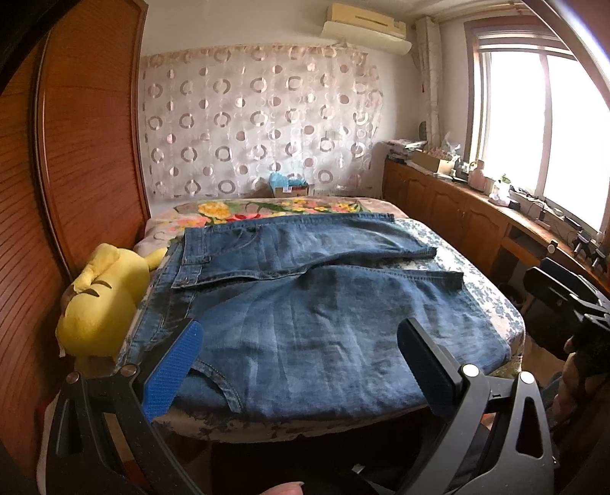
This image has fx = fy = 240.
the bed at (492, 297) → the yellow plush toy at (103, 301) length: 0.839m.
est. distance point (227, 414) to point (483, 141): 2.337m.
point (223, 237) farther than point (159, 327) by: 0.218m.
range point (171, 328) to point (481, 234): 1.668m.
